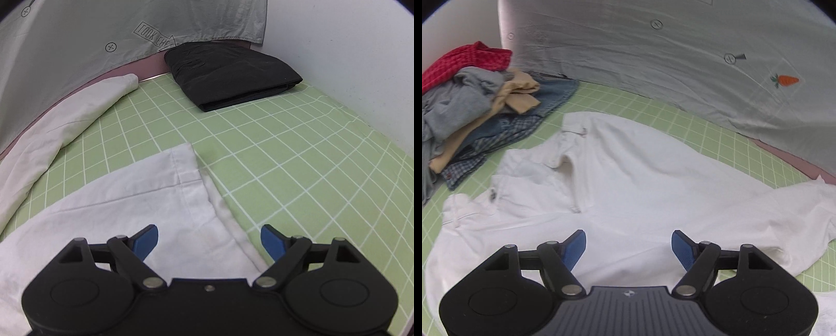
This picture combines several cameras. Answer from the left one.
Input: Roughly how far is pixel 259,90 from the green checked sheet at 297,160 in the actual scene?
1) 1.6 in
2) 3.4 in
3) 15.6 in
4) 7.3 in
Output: 4
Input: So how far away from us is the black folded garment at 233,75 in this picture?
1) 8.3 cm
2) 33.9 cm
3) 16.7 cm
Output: 2
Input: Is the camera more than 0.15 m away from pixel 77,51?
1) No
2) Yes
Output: 2
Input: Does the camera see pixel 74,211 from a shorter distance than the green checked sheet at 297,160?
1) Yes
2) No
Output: 1
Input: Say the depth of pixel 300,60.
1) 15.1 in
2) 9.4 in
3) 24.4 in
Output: 1
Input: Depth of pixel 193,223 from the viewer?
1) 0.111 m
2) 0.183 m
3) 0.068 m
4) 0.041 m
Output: 2
